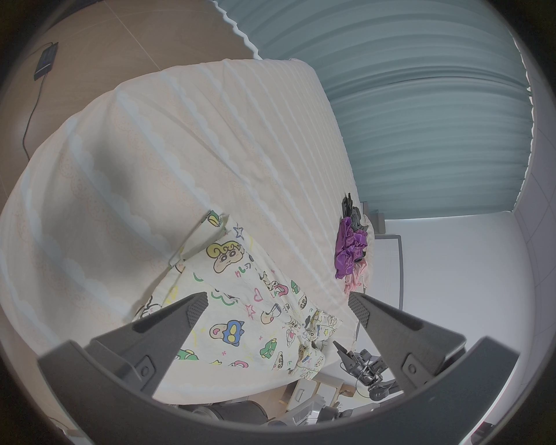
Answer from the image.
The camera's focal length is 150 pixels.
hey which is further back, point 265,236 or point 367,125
Checking point 265,236 against point 367,125, the farther from the camera turns out to be point 367,125.

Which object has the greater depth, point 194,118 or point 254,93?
Of point 194,118 and point 254,93, the one sitting further away is point 254,93.

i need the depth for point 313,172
The scene depth at point 313,172 is 47 centimeters.

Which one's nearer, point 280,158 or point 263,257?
When point 280,158 and point 263,257 are compared by distance to the camera, the closer is point 263,257.

